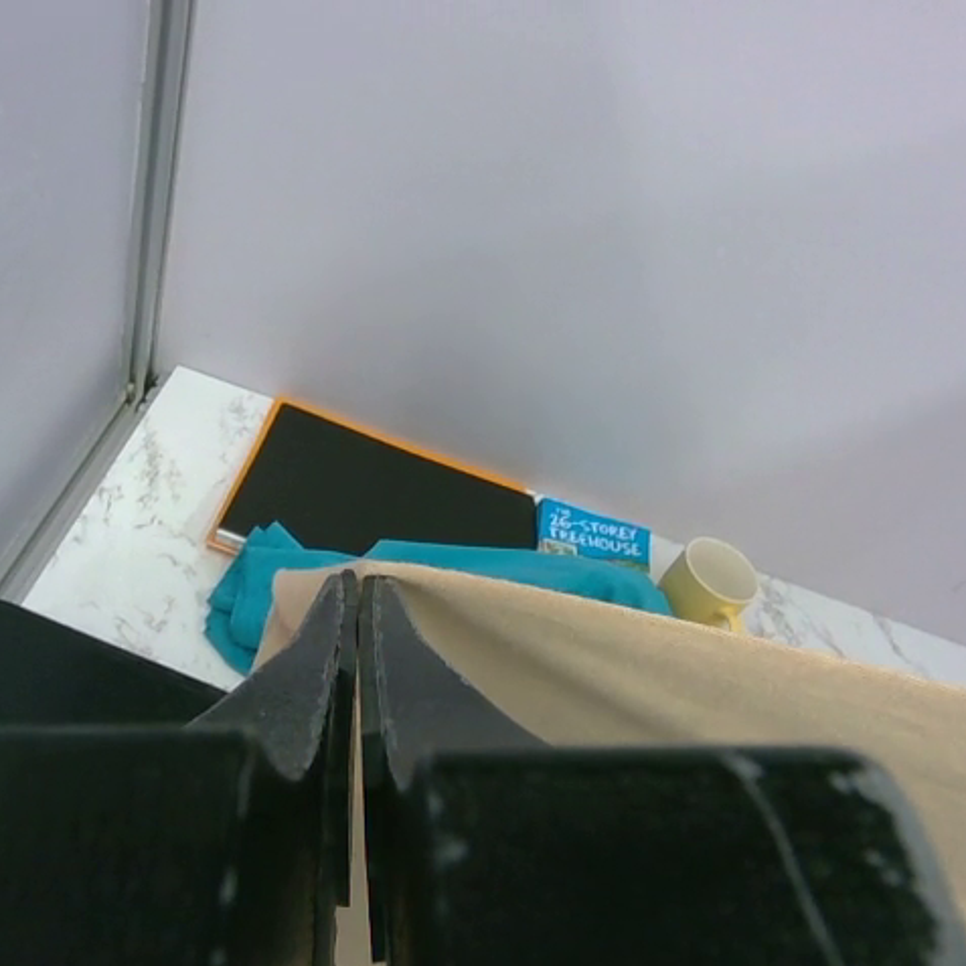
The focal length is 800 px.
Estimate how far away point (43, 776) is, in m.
0.033
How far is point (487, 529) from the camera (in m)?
0.857
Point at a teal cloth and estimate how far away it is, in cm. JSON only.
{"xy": [242, 596], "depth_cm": 69.8}
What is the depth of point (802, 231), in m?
0.684
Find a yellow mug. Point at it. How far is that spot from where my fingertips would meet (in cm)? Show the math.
Where the fingertips would meet: pixel (359, 589), depth ≈ 14.9 cm
Yellow mug: pixel (709, 586), depth ≈ 81.9 cm
Forward = object depth − fingertip depth = 81.9 − 14.9 = 67.0 cm
Right of the fingertips ≈ 35.5 cm
Down from the fingertips ≈ 8.1 cm
Straight-line distance = √(forward² + right² + down²) = √(67.0² + 35.5² + 8.1²) = 76.3 cm
